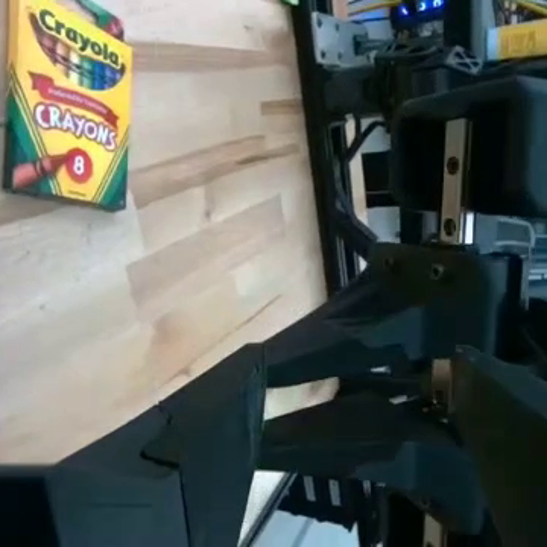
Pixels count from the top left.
the crayon box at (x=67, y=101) relative to the jaws, all three axes please Answer: Left 136 millimeters, up 55 millimeters, forward 168 millimeters.
